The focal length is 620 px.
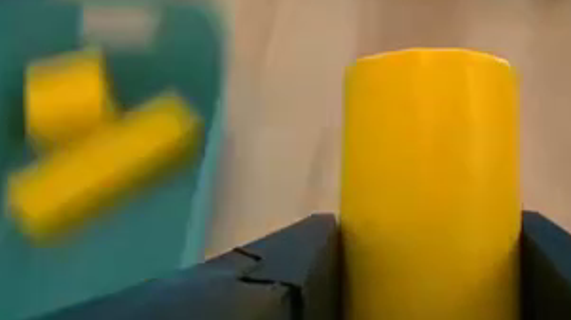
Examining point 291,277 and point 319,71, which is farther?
point 319,71

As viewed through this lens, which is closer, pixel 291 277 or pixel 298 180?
pixel 291 277

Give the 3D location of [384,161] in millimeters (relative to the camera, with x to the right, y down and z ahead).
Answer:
(14, 0, 83)

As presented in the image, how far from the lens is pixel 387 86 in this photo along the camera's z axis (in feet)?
0.276

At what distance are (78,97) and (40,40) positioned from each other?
41 millimetres

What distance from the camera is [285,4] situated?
338 millimetres

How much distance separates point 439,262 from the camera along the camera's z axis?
3.16 inches

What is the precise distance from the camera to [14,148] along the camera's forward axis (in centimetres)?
27.7

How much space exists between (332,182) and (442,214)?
0.601 ft

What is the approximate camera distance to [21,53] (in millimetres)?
278

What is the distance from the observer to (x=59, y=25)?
0.281m

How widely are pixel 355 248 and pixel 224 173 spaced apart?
0.188m

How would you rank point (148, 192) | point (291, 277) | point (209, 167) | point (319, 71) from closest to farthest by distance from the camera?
point (291, 277)
point (209, 167)
point (148, 192)
point (319, 71)

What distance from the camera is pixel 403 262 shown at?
0.268 ft

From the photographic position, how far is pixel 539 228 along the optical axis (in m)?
0.094

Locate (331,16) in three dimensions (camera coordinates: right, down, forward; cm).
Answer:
(2.5, -7.8, 33.0)

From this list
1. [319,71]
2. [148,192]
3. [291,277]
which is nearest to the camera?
[291,277]

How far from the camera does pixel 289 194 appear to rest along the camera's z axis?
262 mm

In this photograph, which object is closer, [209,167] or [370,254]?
[370,254]

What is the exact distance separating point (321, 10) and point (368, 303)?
269 mm

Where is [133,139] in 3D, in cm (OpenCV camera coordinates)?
(-6.0, -0.9, 25.9)

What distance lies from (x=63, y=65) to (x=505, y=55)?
209mm
